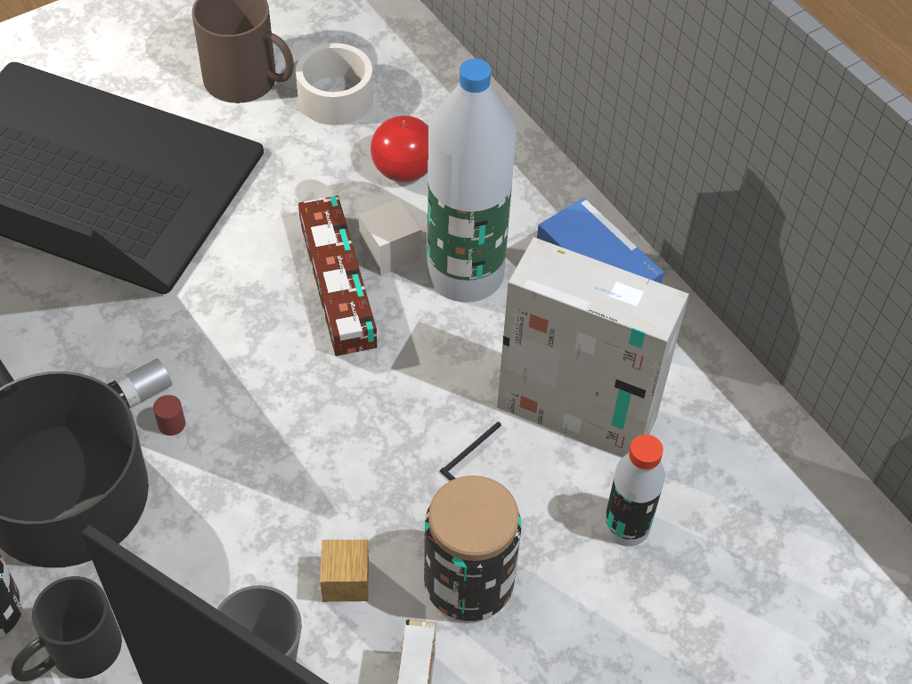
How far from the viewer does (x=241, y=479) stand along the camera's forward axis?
144.9 centimetres

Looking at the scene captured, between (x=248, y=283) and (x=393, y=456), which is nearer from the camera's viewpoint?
(x=393, y=456)

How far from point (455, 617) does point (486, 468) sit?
17.2 centimetres

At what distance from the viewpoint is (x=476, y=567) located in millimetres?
1267

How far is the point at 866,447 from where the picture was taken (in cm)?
144.7

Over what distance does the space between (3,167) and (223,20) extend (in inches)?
12.75

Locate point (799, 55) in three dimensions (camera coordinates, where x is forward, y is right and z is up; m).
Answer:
(1.258, 0.303, 0.253)

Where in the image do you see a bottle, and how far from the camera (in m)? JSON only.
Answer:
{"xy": [469, 188], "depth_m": 1.431}

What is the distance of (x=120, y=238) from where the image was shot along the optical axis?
1.61 meters

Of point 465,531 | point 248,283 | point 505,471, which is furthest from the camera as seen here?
point 248,283

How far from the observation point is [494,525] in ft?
4.16

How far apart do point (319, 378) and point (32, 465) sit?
307mm

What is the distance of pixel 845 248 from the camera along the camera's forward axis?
1326 mm

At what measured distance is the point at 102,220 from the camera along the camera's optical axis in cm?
162.5

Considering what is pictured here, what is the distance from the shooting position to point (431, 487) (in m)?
1.45

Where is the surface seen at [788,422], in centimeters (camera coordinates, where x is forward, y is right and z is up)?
(150.5, 35.2, -8.5)

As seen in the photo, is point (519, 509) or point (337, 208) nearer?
point (519, 509)

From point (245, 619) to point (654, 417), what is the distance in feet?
1.52
